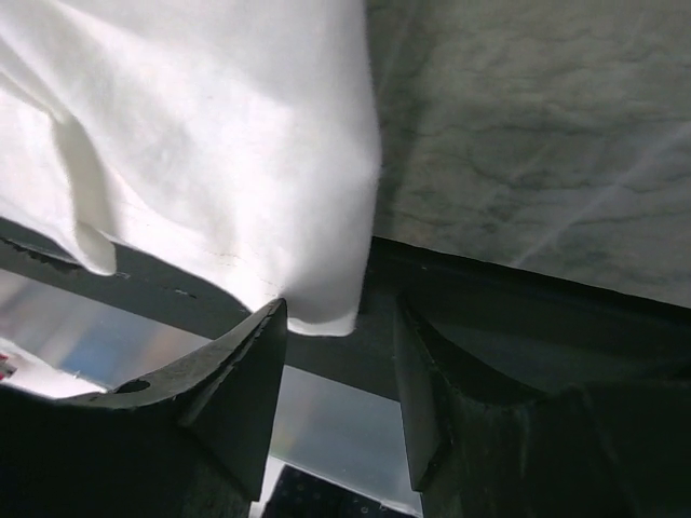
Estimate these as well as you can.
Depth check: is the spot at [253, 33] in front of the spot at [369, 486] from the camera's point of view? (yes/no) yes
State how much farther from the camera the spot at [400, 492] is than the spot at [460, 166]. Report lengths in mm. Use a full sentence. The spot at [400, 492] sits deeper in the scene than the spot at [460, 166], by 337 millimetres.
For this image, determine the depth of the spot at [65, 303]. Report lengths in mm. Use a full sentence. The image puts the spot at [65, 303] at a depth of 317 millimetres.
